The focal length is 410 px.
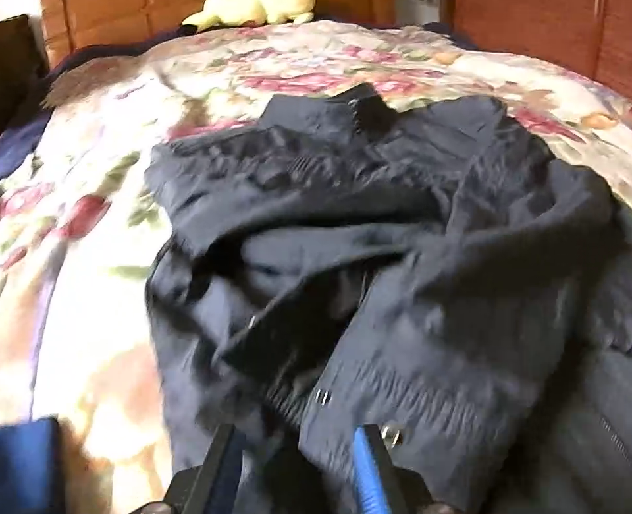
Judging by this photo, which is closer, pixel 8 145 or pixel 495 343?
pixel 495 343

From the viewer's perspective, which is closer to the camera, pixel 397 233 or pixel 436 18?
pixel 397 233

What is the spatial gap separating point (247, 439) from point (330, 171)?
0.792 ft

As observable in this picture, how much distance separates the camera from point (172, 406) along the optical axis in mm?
183

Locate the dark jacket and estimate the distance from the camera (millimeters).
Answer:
[407,292], 178 millimeters

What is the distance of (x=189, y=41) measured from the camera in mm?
1138

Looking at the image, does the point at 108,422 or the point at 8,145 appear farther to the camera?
the point at 8,145

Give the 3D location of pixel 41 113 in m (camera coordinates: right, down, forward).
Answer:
(-0.694, -0.416, 0.843)

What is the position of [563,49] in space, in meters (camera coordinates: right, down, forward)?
(0.751, -0.684, 0.970)

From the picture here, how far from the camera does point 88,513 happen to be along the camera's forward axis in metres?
0.15

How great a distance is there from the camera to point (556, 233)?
0.25 m

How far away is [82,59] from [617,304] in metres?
1.51

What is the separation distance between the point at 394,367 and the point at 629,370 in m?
0.17

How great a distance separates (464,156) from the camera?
1.457 feet

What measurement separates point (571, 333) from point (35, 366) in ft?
1.20

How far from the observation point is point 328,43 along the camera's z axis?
44.18 inches

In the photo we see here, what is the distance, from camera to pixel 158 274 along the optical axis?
24.6cm

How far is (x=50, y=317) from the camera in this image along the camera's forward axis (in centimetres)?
27.1
